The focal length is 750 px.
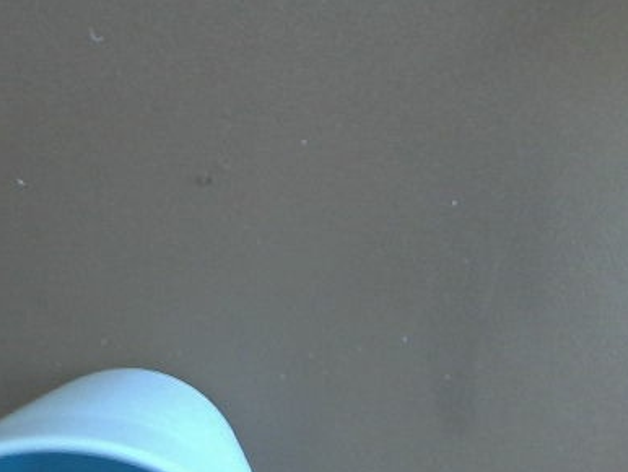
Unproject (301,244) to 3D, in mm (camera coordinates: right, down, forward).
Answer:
(-3, 2, 189)

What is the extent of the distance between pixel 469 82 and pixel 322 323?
71 millimetres

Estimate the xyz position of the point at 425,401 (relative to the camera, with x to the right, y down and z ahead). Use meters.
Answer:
(0.028, 0.041, 0.195)

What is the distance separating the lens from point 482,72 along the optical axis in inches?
7.57

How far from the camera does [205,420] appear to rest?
171mm

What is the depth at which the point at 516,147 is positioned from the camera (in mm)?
194

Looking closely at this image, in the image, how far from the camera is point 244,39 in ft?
0.606

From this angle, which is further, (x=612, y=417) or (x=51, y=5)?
(x=612, y=417)

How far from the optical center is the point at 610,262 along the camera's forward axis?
19.9 cm

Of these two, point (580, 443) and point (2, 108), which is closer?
point (2, 108)

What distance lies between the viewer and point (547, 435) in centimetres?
20.0

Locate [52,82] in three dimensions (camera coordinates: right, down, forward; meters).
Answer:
(-0.064, -0.038, 0.180)

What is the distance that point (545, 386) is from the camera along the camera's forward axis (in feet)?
0.652

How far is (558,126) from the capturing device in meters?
0.195

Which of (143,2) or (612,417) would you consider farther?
(612,417)

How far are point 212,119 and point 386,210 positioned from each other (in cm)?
4.9

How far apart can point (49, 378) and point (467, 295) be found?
10.6 cm

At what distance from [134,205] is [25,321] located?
3.9 cm

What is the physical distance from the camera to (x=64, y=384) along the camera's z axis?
183 mm

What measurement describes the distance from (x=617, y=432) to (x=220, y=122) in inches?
5.05
